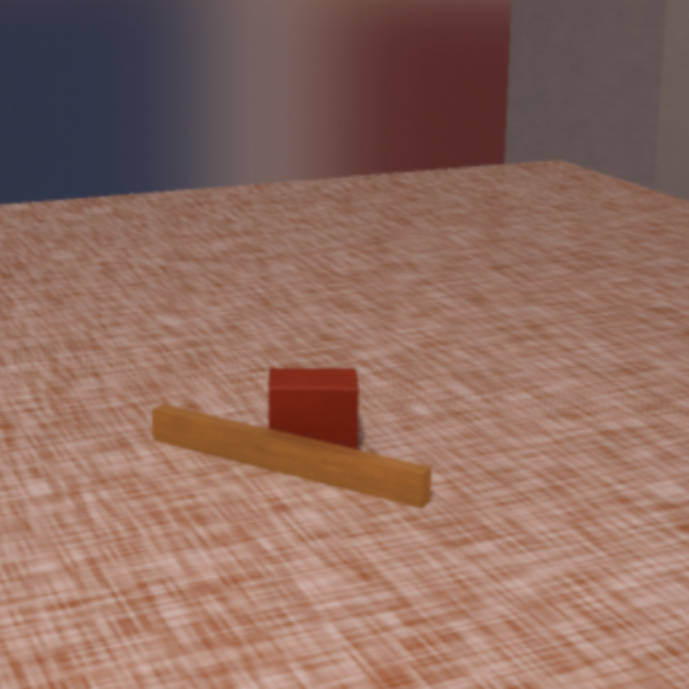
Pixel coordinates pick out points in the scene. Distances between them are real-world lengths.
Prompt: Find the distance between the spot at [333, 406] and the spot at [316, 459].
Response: 1.6 inches

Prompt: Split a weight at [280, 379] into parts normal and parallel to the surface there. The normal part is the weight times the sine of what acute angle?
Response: 89°

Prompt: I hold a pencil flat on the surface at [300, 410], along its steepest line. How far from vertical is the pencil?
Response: 0°

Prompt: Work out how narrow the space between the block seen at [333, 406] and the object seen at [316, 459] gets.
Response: 0.2 inches

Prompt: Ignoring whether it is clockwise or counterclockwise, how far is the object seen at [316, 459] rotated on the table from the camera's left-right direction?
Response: 29°

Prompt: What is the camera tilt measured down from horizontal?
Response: 18°

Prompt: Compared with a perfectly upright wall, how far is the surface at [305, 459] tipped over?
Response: 0°

